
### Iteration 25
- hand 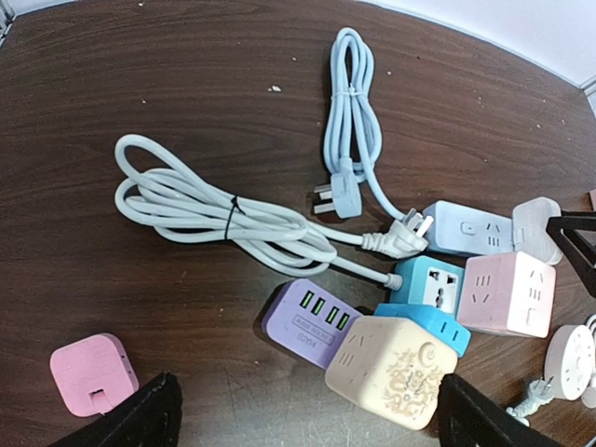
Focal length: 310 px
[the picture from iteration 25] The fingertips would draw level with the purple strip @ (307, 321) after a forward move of 10.5 centimeters.

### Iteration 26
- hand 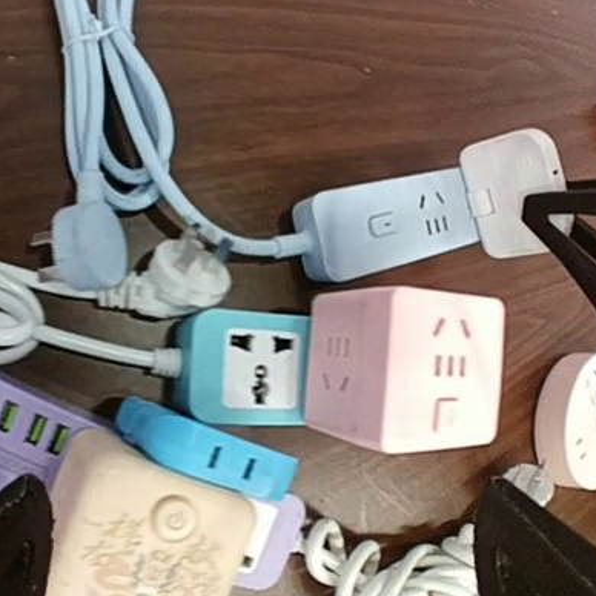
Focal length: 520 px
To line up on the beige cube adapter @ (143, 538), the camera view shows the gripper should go down.
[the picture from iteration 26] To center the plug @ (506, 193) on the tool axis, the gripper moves 12.9 centimeters right and 0.8 centimeters up.

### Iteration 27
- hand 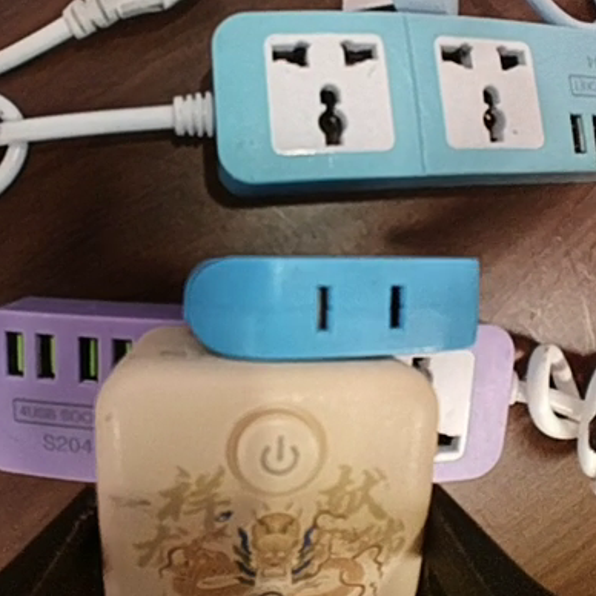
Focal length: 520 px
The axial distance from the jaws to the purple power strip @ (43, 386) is 3.9 centimeters.

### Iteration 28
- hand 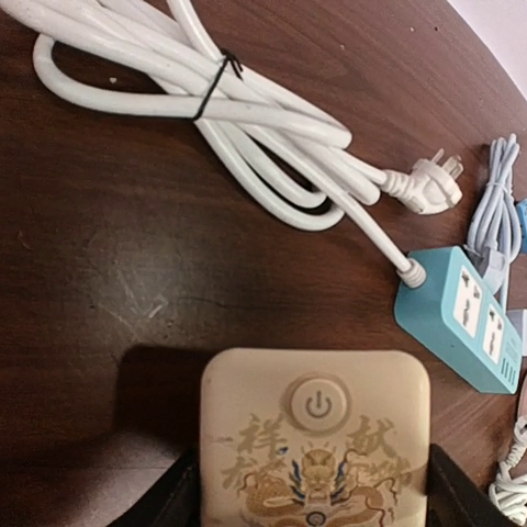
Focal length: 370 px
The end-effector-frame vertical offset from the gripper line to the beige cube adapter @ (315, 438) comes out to 2.0 centimeters up.

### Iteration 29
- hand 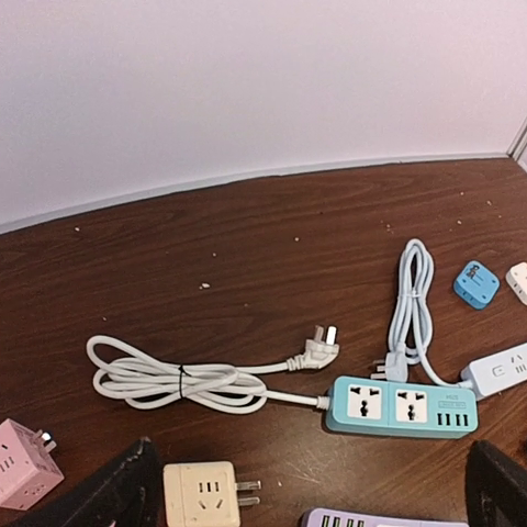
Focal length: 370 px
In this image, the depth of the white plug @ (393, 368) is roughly 36.2 centimeters.
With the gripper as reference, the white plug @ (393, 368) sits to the right.
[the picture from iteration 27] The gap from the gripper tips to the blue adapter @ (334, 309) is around 4.6 centimeters.
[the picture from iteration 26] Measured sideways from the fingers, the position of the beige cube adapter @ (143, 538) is 3.4 centimeters left.
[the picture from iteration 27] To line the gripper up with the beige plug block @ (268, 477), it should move 0.1 centimeters right and 2.5 centimeters up.
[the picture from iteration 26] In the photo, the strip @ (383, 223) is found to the right of the gripper.
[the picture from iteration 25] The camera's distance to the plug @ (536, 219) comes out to 24.2 centimeters.
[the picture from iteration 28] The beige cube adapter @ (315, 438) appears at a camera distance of 7.9 centimeters.
